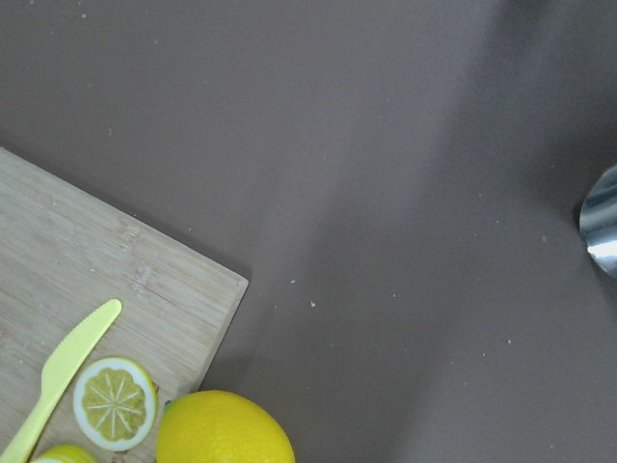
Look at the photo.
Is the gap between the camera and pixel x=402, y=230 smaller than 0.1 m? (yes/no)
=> No
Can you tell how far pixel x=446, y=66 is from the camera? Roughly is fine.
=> About 28 cm
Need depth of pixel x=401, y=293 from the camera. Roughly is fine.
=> About 28 cm
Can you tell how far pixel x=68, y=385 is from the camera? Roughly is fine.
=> About 30 cm
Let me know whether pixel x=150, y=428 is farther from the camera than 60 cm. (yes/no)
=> No
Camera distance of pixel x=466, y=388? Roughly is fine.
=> About 27 cm
